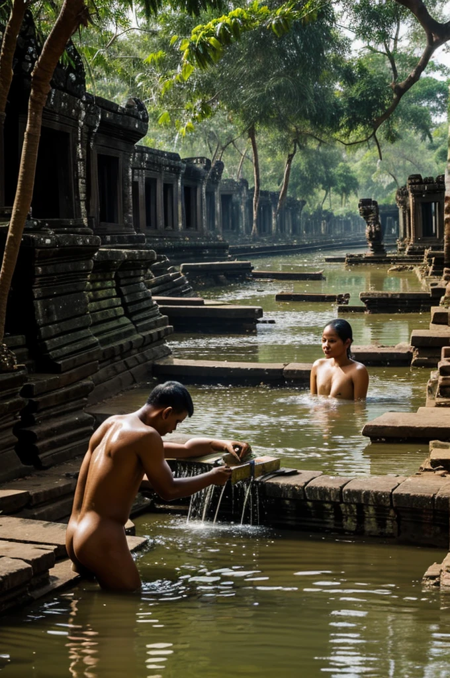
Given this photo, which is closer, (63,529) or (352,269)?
(63,529)

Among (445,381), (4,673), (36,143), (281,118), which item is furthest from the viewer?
(281,118)

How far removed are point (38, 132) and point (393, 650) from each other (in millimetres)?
3837

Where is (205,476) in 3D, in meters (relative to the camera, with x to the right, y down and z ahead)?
(-0.09, 0.66, 4.25)

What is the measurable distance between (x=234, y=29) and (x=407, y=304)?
935 centimetres

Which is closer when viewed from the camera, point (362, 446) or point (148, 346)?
point (362, 446)

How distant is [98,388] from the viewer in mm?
8812

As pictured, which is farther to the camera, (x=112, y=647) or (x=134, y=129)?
(x=134, y=129)

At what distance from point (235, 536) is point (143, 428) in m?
1.25

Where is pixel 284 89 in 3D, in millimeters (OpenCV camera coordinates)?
(2341, -9849, 35062)

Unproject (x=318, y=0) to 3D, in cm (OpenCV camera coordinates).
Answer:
(237, -857, 2245)

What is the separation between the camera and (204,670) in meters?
3.11

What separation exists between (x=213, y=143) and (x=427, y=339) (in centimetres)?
5594

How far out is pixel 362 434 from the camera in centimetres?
668

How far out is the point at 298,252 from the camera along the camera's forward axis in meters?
48.2

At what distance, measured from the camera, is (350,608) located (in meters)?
3.78

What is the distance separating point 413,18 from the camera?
3884 cm

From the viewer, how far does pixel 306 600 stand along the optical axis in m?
3.91

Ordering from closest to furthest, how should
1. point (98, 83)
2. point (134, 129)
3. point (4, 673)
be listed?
point (4, 673), point (134, 129), point (98, 83)

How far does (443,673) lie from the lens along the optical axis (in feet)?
9.77

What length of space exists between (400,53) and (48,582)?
40984mm

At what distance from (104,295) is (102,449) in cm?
596

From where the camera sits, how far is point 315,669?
122 inches
